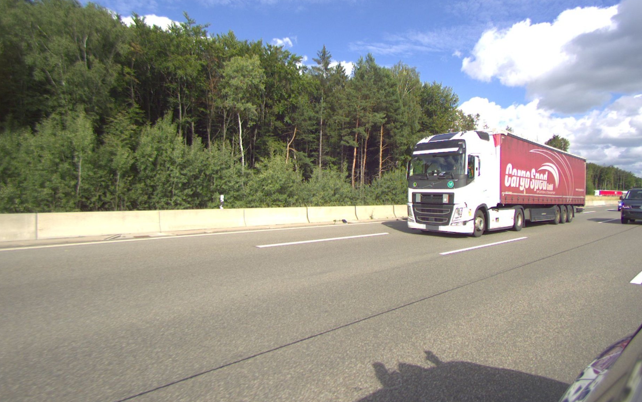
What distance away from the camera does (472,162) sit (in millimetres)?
13069

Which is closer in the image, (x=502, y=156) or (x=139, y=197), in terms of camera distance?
(x=502, y=156)

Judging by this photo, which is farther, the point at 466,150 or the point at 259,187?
the point at 259,187

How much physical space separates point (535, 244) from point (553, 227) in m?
7.30

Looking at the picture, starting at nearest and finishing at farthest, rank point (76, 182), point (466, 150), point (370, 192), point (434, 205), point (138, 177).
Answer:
point (466, 150)
point (434, 205)
point (76, 182)
point (138, 177)
point (370, 192)

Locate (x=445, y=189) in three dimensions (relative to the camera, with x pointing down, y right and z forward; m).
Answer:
(-0.41, 4.51, 12.65)

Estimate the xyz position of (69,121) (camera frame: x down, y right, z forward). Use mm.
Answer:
(-6572, -21500, 29495)

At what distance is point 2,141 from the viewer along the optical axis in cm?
2333

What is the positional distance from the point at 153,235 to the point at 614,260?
13.0 meters

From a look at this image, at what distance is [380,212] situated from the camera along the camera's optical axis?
69.1ft

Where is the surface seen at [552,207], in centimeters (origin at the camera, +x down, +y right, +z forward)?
(33, 1199, 1812)

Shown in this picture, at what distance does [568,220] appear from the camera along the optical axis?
64.9 feet

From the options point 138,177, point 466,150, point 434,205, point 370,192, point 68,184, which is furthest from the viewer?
point 370,192

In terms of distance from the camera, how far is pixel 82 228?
11.2m

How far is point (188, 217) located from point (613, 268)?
1278 centimetres

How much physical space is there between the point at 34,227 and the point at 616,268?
14.9 metres

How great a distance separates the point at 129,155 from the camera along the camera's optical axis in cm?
2581

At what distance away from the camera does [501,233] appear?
13.5m

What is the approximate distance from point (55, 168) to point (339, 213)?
62.4 ft

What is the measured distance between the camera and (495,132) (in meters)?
14.0

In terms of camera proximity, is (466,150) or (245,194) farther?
(245,194)

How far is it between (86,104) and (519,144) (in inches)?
1281

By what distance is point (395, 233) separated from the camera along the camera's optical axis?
43.3 ft
